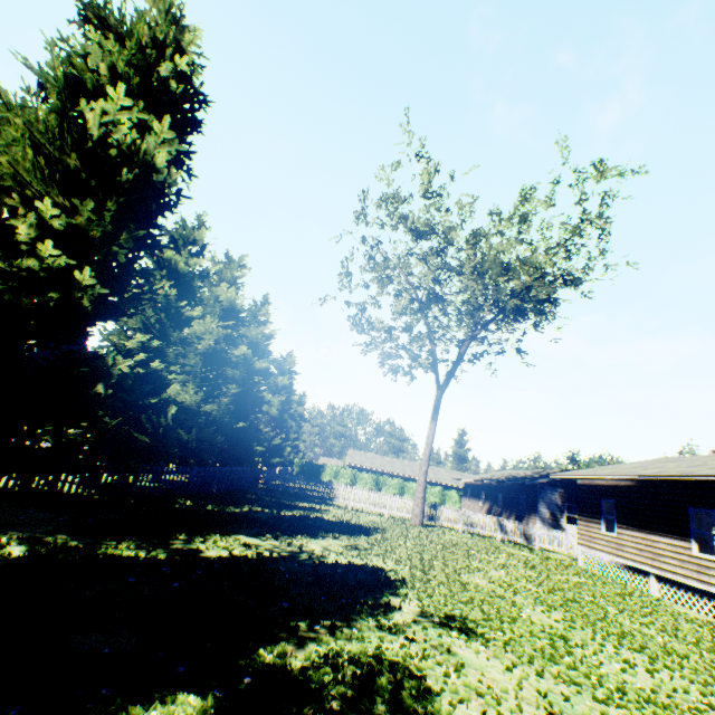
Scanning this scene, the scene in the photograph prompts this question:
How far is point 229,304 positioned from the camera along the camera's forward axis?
1922 cm

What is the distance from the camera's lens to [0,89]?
7.13m

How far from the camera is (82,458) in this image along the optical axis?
8539 mm

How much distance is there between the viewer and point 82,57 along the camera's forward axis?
8.88 meters

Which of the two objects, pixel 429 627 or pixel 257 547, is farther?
pixel 257 547

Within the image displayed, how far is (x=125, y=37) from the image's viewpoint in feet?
29.5

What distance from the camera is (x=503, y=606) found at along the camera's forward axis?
26.8ft

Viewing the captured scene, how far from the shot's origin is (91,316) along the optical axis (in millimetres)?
7676

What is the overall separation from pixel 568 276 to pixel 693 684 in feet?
70.8

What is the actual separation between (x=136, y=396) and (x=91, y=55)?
26.9 feet

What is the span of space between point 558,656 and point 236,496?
48.7ft

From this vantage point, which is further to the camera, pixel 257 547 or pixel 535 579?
pixel 535 579

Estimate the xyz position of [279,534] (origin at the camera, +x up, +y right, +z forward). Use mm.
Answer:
(-5317, -2331, 10734)

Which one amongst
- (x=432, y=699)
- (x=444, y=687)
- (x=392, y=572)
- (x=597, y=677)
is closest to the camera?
(x=432, y=699)

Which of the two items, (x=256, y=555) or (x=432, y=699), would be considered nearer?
(x=432, y=699)

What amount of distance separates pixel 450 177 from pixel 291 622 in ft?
67.4

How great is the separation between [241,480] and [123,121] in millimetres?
17948

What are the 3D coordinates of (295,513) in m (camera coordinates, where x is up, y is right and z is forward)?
(-6.79, -2.70, 15.58)

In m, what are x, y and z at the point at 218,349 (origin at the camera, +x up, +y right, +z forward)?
(0.41, -6.88, 17.67)

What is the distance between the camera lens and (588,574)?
1584 centimetres

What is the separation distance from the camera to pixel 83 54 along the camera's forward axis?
8508mm

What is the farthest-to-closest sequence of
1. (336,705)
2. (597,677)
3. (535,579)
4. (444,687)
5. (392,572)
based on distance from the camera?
(535,579), (392,572), (597,677), (444,687), (336,705)

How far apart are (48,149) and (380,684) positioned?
11.0 m
